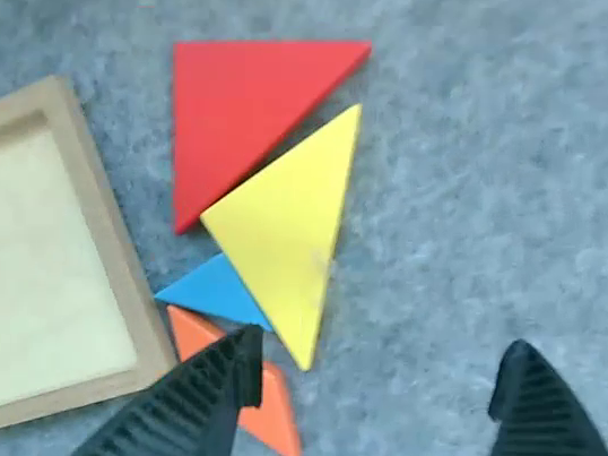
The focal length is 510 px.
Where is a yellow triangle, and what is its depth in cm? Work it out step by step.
Position in the image: (275, 225)
Edge pixels: (204, 212), (336, 238)
Size in pixels = √((336 - 204)² + (238 - 212)²) = 135 px
Real size ≈ 4.8 cm
Depth = focal length × real size / size in pixels = 510 × 4.8 / 135 = 18.1 cm
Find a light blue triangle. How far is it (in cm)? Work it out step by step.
Position in the image: (211, 291)
Edge pixels: (212, 316), (228, 259)
Size in pixels = √((228 - 212)² + (316 - 259)²) = 59 px
Real size ≈ 2.2 cm
Depth = focal length × real size / size in pixels = 510 × 2.2 / 59 = 19.0 cm
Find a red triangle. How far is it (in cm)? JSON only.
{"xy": [242, 93], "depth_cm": 17.6}
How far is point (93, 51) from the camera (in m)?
0.192
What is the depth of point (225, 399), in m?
0.100
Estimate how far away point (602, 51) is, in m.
0.161
